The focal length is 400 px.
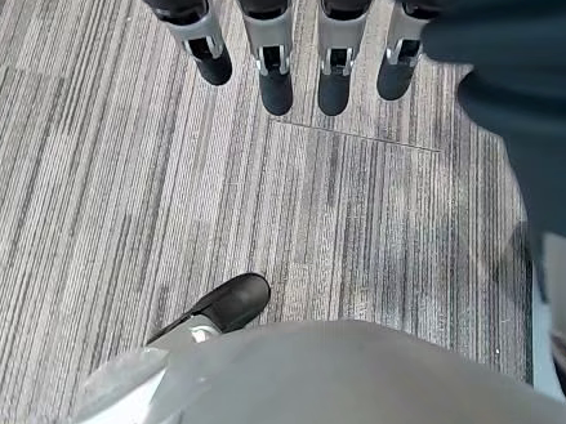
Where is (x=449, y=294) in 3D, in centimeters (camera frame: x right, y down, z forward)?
(25.2, 12.4, 59.6)

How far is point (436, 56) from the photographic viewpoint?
0.070 metres

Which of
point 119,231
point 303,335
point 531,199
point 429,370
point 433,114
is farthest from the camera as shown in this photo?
point 433,114

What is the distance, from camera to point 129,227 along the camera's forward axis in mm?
551

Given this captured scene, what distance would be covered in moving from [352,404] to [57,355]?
50.0cm

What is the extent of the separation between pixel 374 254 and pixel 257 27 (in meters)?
0.498

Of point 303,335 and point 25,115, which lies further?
point 25,115

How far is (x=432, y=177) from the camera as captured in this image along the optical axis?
63.1cm

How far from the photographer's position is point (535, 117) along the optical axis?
0.058 metres

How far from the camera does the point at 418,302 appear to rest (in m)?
0.587

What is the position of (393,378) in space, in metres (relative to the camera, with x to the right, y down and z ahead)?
(0.036, 0.053, 0.128)

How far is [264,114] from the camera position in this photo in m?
0.611

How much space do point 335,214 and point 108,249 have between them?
0.310 meters

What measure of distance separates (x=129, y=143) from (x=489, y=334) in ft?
1.937

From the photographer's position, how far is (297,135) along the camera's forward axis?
0.613 meters

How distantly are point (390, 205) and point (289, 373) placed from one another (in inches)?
19.43

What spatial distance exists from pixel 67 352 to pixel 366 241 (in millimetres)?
410

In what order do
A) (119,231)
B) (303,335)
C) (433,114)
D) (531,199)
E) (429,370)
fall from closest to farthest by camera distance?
(531,199) → (429,370) → (303,335) → (119,231) → (433,114)

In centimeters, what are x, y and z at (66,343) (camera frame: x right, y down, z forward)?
(-25.9, 15.8, 51.7)

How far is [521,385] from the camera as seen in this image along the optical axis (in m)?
0.116

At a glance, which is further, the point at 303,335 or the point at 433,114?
the point at 433,114

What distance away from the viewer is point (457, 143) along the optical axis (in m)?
0.650

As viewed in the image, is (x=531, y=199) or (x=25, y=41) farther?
(x=25, y=41)
